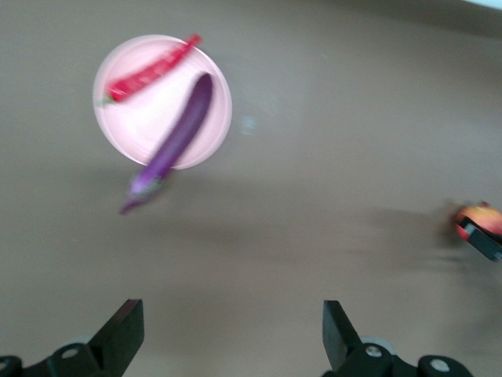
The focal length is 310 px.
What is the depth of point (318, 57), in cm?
51.5
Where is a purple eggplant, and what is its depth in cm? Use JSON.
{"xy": [147, 184], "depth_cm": 44.5}
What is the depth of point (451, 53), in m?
0.549
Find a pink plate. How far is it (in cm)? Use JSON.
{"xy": [136, 123], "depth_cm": 48.5}
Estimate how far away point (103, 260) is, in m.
0.522
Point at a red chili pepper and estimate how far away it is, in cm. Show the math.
Pixel: (121, 89)
Edge pixels: (108, 97), (195, 45)
Apparent size = √((195 − 108)² + (97 − 45)²) = 101 px
Actual size ≈ 15.2 cm
Depth = focal length × actual size / apparent size = 310 × 15.2 / 101 = 46.7 cm
